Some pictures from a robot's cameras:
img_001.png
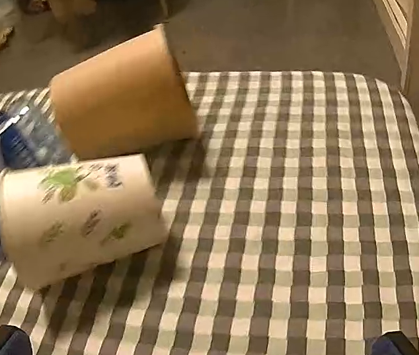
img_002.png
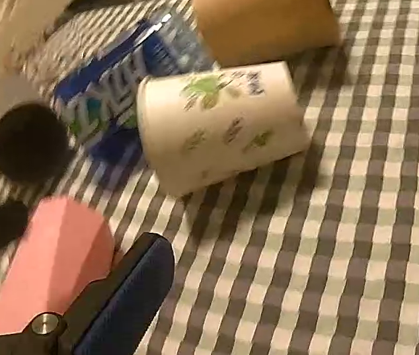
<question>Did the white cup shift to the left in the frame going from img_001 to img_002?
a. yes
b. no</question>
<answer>b.</answer>
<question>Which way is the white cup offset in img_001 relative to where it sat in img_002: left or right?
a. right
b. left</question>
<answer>b.</answer>
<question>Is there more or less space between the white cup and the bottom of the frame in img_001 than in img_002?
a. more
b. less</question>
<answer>b.</answer>
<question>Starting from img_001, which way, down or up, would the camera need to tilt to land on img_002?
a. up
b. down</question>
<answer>b.</answer>
